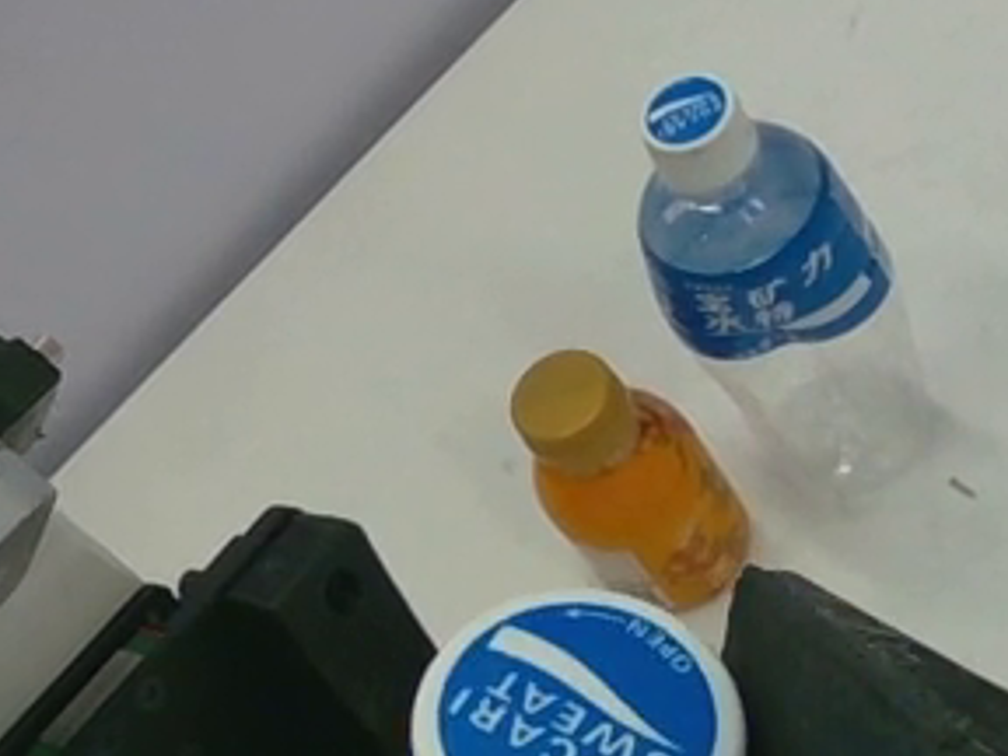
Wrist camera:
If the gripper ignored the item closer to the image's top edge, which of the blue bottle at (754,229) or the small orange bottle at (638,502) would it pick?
the small orange bottle
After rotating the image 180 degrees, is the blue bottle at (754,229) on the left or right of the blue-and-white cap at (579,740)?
left
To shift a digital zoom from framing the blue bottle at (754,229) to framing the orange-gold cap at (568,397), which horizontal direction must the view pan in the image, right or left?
left
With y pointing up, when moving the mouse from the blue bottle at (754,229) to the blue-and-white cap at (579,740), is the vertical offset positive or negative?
negative
